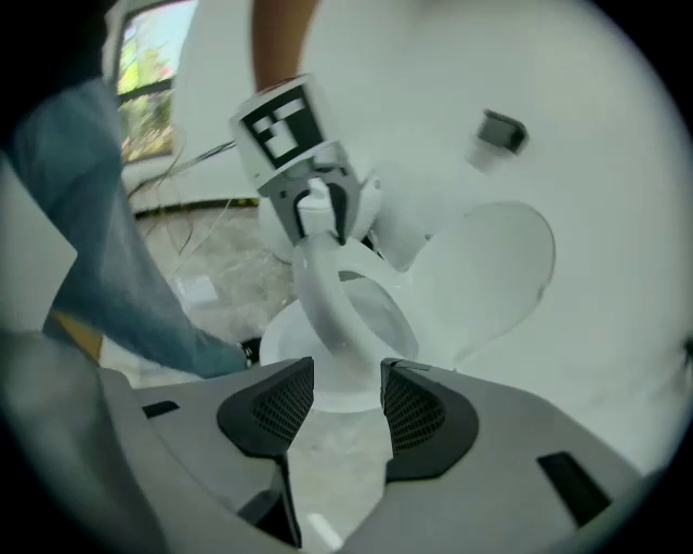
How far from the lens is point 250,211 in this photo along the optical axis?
1209 millimetres

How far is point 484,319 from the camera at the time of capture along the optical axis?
1.176ft

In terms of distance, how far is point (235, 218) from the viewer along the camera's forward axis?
1110 mm

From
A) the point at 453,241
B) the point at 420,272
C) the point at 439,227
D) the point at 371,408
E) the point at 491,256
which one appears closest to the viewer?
the point at 371,408

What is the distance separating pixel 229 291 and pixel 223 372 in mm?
506

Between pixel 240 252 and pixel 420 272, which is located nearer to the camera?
pixel 420 272

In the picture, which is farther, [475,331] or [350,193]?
[475,331]

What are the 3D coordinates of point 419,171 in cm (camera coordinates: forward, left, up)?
(79.7, -40.9, 63.3)

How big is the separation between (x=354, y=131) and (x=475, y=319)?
5.118 ft

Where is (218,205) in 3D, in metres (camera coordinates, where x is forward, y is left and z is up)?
(1.082, 1.104, 0.638)

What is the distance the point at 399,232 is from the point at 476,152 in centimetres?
62.9

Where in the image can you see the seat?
[337,314]

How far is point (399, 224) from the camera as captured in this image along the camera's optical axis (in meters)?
1.008

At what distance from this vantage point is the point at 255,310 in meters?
0.762

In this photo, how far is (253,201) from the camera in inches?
48.49

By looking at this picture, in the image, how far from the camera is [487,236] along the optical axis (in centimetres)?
35.0

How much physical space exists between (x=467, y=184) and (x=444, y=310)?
0.599m

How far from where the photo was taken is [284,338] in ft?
1.160
